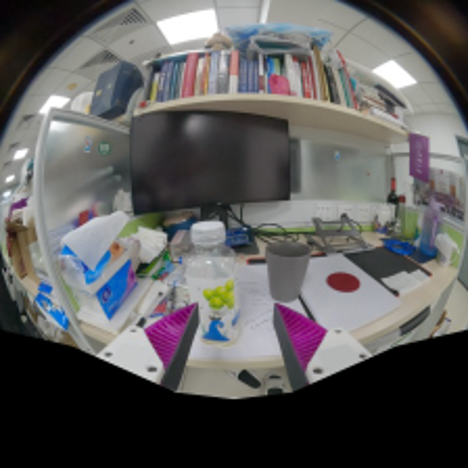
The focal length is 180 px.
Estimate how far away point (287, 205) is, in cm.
67.5
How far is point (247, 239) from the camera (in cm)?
59.0
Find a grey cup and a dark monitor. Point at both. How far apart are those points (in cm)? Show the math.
Grey cup: pixel (287, 268), depth: about 28.9 cm
Dark monitor: pixel (207, 161), depth: about 51.9 cm
Gap in the image plane: about 32.1 cm
Depth gap = 51.9 - 28.9 = 23.0 cm
Distance = sqrt(gap in the image plane^2 + depth gap^2) = sqrt(32.1^2 + 23.0^2) = 39.5 cm
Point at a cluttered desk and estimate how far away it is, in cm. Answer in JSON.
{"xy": [356, 293], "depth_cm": 30.1}
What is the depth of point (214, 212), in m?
0.613
